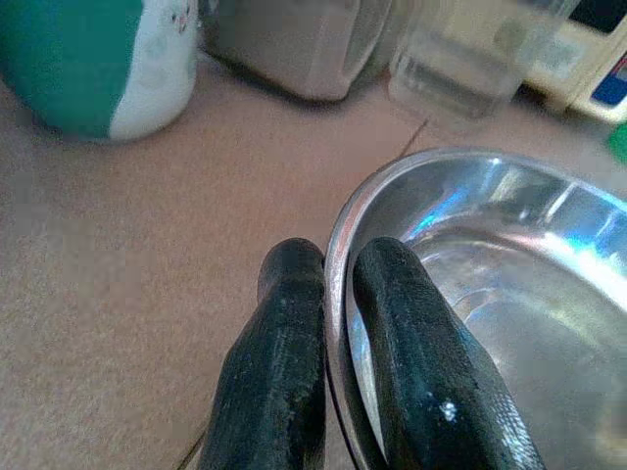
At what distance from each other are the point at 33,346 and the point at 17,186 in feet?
0.228

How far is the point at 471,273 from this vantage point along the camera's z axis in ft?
0.551

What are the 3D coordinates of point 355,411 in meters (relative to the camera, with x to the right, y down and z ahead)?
(0.007, 0.032, 0.071)

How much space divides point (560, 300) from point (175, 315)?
0.522 feet

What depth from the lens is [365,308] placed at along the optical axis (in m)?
0.086

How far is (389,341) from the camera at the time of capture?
0.067 m

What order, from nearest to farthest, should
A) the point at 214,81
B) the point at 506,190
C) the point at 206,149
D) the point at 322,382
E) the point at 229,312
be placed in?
the point at 322,382 → the point at 229,312 → the point at 506,190 → the point at 206,149 → the point at 214,81

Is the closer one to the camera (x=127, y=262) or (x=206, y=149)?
(x=127, y=262)

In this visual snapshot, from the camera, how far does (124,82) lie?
144 millimetres

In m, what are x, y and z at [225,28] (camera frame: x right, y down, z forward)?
(-0.049, -0.110, 0.208)

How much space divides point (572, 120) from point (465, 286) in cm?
22.2

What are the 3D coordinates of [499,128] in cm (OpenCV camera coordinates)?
(12.9, -7.6, 27.7)

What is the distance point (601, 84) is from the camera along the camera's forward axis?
0.269m

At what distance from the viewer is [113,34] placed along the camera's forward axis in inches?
5.16

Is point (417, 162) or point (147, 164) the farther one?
point (147, 164)

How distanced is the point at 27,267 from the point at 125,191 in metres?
0.046

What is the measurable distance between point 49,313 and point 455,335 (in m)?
0.124

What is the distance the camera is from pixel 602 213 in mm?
164

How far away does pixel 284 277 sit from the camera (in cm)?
8.2

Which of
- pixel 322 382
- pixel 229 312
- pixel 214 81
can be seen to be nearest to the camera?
pixel 322 382

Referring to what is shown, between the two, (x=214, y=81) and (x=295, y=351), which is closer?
(x=295, y=351)

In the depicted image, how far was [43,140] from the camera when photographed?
0.548 ft

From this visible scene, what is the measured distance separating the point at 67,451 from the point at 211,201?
0.101 m
